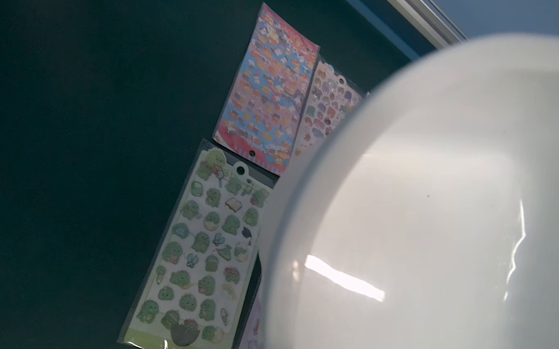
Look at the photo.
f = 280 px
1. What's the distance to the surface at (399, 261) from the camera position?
115 mm
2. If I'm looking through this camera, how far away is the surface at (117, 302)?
221 mm
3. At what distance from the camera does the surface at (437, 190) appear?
114 mm
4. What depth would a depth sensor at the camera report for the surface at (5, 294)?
192 mm
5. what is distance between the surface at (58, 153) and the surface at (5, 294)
112 mm
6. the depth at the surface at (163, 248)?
252 mm
